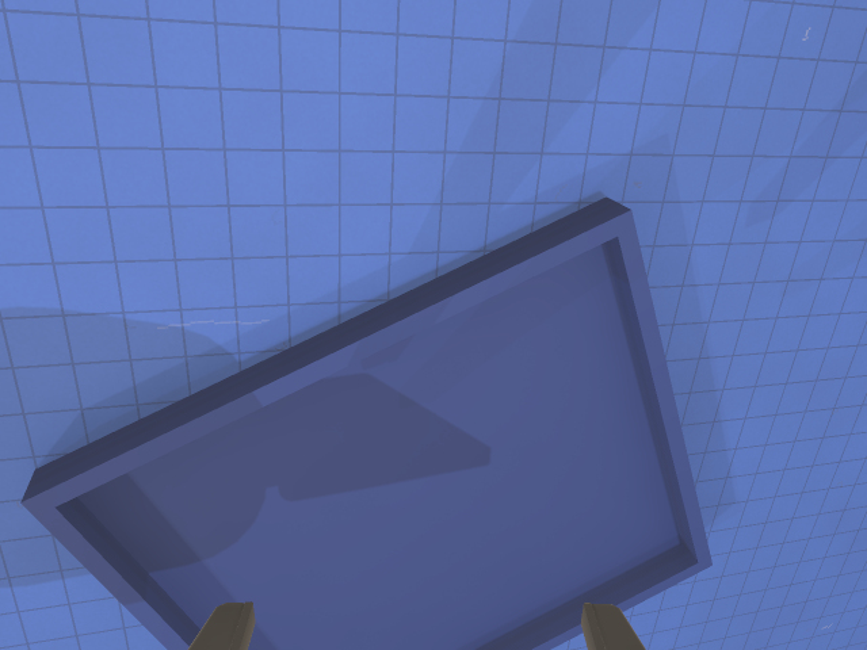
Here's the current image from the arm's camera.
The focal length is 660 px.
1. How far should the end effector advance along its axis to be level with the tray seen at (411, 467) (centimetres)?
~4.1 cm
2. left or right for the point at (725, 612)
right
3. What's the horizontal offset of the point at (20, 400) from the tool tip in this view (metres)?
0.084 m left
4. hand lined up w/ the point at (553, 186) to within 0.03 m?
no
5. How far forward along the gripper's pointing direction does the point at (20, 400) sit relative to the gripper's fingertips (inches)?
~0.9 in
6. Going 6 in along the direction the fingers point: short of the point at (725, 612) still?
no
